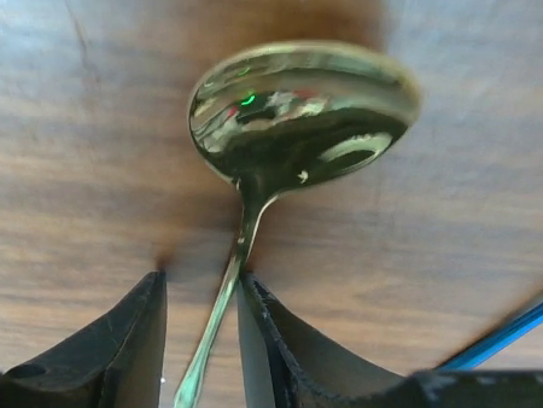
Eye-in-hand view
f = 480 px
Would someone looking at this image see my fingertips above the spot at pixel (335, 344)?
Yes

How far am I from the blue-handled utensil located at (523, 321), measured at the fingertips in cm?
Approx. 10 cm

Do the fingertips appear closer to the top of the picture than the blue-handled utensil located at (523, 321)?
Yes

